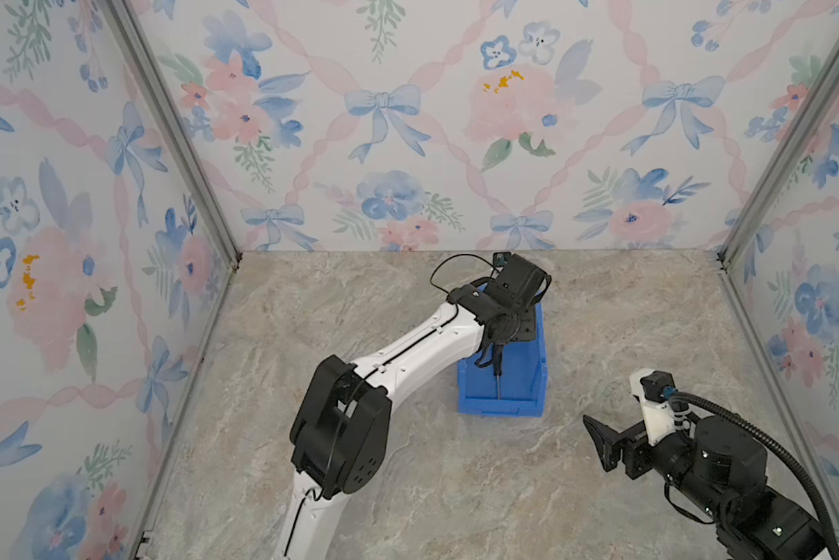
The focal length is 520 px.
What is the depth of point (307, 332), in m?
1.088
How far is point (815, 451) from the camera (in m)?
0.978
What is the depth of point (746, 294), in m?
1.201
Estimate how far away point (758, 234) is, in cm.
115.9
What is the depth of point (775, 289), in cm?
109.2
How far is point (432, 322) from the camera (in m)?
0.633
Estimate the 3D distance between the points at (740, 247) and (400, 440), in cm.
89.1
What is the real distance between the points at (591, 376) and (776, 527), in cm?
49.2
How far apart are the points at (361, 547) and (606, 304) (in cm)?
69.5
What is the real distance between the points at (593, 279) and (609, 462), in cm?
58.4
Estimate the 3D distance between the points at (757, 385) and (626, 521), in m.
0.401
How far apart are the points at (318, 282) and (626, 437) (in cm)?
76.5
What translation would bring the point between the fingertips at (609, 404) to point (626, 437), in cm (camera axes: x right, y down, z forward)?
-0.8, 2.4, -9.8
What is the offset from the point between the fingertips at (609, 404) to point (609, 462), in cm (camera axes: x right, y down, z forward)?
-2.5, 6.1, -8.0
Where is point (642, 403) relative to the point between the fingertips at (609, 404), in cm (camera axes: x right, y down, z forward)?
0.7, -2.1, -11.1
